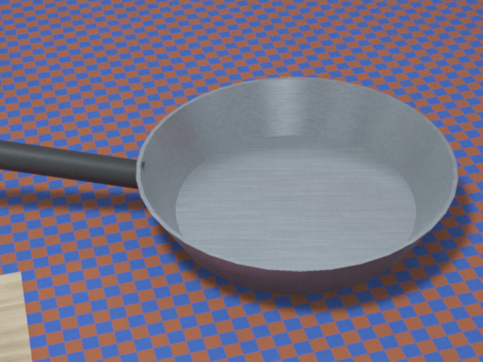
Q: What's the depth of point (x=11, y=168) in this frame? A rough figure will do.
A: 0.77 metres
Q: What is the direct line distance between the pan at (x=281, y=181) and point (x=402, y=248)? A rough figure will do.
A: 0.15 metres
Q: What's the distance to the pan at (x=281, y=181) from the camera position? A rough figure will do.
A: 0.82 metres
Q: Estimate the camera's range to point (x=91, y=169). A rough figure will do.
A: 0.77 metres
